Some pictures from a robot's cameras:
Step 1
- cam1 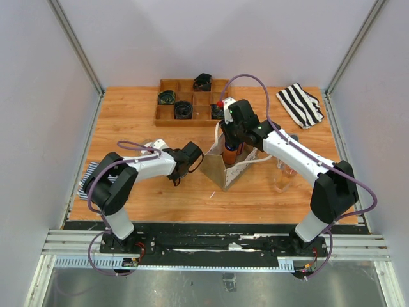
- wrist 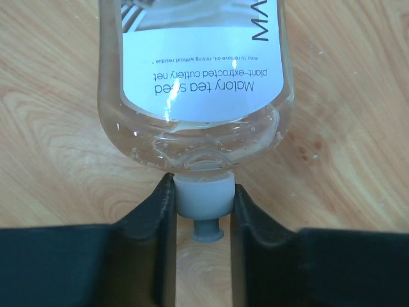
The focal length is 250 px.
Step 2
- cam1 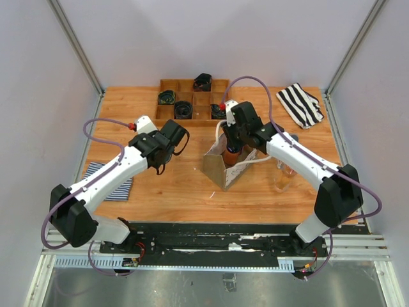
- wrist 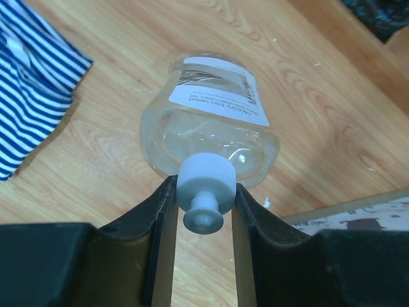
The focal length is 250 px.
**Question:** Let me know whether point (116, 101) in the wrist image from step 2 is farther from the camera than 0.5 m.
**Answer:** No.

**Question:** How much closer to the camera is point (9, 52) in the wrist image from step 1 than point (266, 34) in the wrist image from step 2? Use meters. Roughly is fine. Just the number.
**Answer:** 0.17

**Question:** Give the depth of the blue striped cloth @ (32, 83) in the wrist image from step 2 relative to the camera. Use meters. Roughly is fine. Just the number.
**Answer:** 0.24

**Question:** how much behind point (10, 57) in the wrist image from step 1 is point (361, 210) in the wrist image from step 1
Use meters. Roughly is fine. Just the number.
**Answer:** 0.03

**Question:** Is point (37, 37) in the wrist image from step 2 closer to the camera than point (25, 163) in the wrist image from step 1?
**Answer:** No.

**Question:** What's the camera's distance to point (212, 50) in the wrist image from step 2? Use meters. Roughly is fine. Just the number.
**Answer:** 0.30

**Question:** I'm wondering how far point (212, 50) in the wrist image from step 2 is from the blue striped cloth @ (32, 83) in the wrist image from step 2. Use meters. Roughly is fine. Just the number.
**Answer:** 0.20

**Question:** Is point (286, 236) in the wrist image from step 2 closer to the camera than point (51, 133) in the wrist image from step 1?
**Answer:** Yes.

